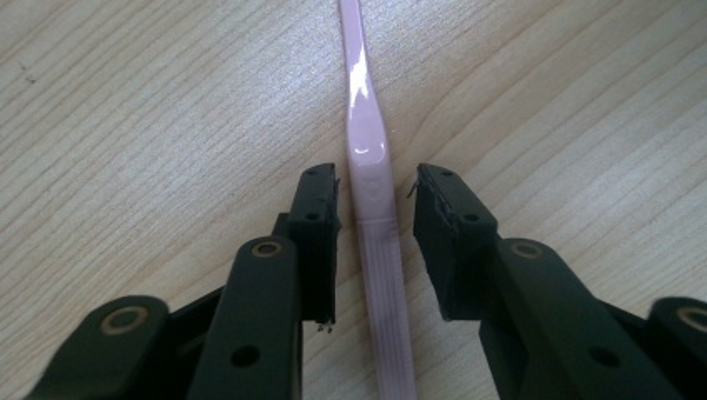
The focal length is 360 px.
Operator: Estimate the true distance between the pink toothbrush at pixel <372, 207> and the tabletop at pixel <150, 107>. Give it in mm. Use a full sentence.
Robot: The tabletop at pixel <150, 107> lies at a distance from the pink toothbrush at pixel <372, 207> of about 74mm.
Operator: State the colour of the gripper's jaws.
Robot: The gripper's jaws are black.
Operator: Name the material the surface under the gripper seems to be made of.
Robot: Wood or wood-effect laminate
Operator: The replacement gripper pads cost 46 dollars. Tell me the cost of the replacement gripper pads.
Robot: The replacement gripper pads cost 46 dollars.
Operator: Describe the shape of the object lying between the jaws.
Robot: Long and thin, with a narrower neck
